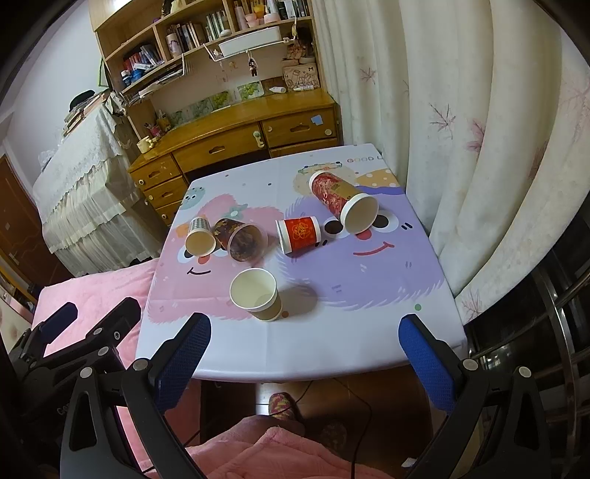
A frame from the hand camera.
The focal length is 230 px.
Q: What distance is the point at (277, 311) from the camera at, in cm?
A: The camera is 39.6 centimetres from the point at (277, 311).
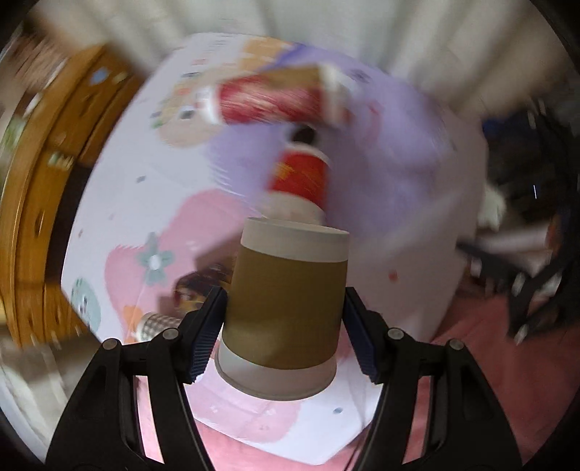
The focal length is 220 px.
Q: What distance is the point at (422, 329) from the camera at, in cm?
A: The camera is 24.4 centimetres from the point at (422, 329).
